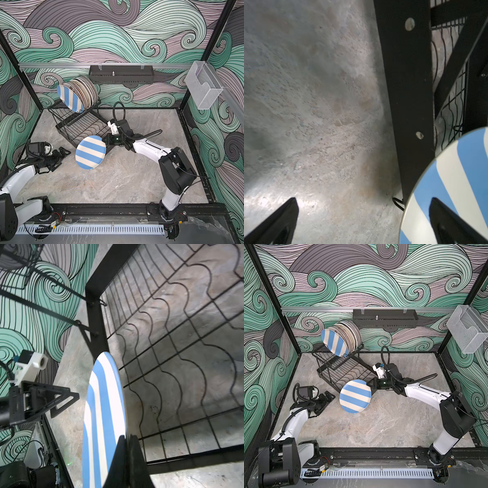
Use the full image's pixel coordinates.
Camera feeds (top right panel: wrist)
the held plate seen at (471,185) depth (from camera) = 15.9 centimeters
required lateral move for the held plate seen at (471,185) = right
